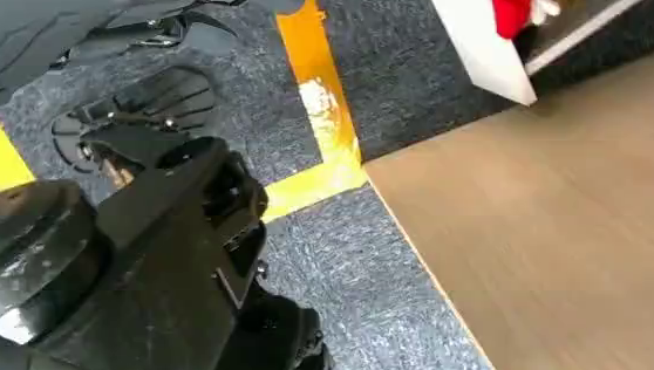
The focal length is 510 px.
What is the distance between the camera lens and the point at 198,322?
29.1 centimetres

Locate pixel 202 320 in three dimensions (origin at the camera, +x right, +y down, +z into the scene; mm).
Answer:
(-74, 80, 294)

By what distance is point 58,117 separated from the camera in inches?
27.76

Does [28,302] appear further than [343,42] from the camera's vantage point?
No

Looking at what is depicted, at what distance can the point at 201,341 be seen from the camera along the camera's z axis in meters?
0.290

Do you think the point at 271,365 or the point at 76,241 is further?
the point at 271,365

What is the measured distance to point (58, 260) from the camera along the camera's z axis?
21.0cm

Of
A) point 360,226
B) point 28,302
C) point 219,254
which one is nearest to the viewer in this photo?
point 28,302

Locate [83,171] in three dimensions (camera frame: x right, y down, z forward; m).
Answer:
(-0.368, -0.020, 0.747)

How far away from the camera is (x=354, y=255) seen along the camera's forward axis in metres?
1.034

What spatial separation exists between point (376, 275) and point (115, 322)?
87.7cm

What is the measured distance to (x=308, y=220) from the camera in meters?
0.965

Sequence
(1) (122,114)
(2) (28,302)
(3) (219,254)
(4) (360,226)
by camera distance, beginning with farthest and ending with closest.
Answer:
(4) (360,226) → (1) (122,114) → (3) (219,254) → (2) (28,302)

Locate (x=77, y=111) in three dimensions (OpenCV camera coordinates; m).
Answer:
(-0.352, -0.103, 0.697)

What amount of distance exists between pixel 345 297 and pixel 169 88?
603mm

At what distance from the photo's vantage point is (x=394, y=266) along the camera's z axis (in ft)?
3.526

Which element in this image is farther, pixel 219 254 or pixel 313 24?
pixel 313 24

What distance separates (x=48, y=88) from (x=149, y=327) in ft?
1.863

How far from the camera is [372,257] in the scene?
1047mm

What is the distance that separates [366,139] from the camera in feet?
2.823

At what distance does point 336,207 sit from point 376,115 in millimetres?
215

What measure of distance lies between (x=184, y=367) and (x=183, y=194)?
3.85 inches

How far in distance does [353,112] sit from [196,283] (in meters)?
0.572
